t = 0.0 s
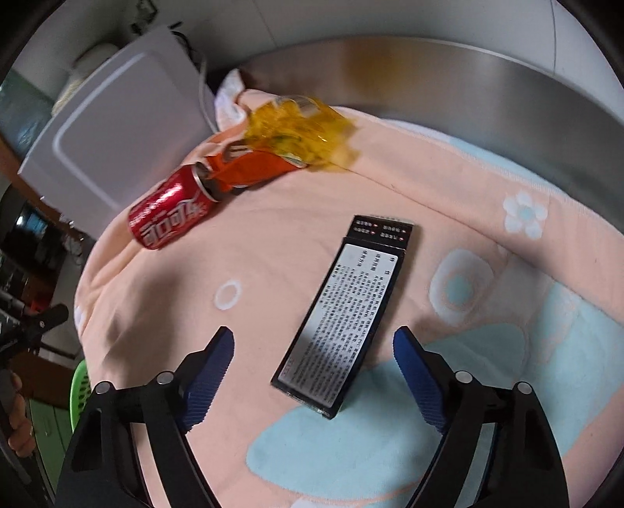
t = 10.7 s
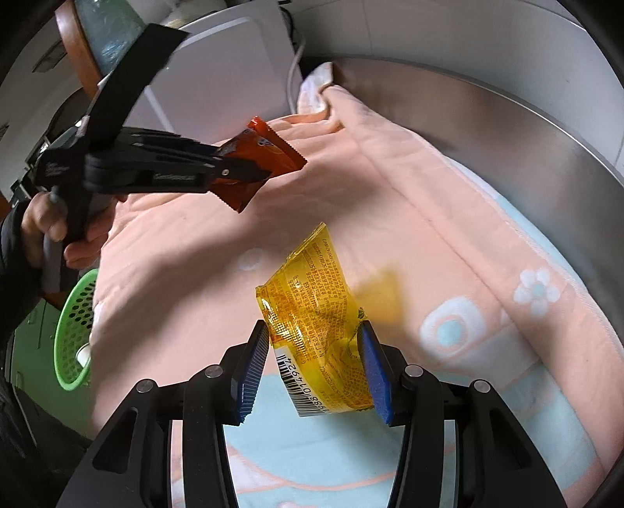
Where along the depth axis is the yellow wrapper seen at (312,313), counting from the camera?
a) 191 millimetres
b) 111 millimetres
b

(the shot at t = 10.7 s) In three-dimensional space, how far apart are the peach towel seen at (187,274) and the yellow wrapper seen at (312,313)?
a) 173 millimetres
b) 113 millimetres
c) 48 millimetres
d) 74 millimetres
a

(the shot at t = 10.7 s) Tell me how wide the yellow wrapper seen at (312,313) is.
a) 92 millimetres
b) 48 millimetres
b

